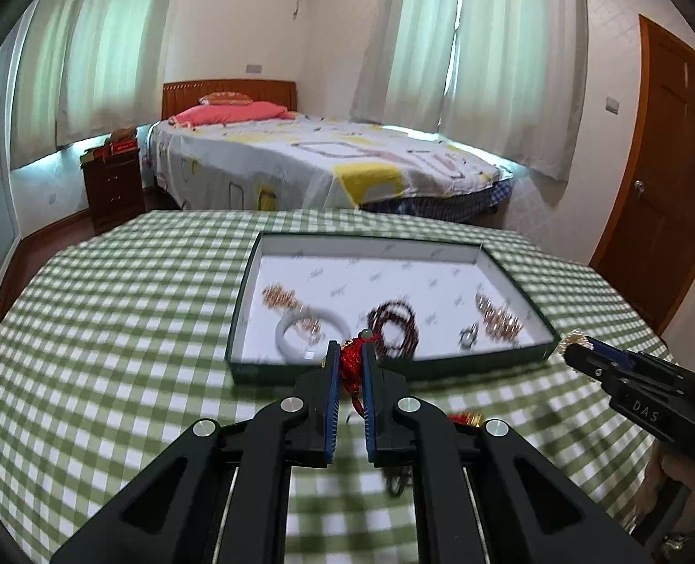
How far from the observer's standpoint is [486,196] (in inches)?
51.57

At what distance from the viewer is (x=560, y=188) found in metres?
1.277

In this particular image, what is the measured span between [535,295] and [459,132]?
1.570 meters

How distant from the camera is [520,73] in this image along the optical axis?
1.067 metres

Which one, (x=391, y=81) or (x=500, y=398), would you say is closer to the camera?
(x=500, y=398)

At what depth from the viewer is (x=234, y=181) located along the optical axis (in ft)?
2.588

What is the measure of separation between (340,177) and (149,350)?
46.3cm

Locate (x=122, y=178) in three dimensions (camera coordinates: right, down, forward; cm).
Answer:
(-155.3, -70.8, 138.5)

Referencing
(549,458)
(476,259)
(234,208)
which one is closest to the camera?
(549,458)

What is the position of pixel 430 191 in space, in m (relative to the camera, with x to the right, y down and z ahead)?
(0.257, -0.282, 0.820)

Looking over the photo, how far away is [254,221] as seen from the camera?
17.71 inches

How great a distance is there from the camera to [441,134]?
1649 mm

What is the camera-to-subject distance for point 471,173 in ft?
3.778

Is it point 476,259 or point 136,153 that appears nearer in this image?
point 476,259

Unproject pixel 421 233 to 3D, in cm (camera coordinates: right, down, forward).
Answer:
(14.8, -9.6, 54.5)

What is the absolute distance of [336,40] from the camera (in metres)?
1.866

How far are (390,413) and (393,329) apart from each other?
0.212 meters

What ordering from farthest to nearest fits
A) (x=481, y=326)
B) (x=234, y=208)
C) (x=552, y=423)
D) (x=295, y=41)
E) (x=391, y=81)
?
(x=295, y=41), (x=391, y=81), (x=234, y=208), (x=481, y=326), (x=552, y=423)

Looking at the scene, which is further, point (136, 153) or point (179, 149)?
point (136, 153)

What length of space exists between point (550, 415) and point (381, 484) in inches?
7.09

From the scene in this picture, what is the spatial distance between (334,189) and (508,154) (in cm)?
138.7

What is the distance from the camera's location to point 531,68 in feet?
3.339

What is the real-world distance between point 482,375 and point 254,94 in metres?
2.809
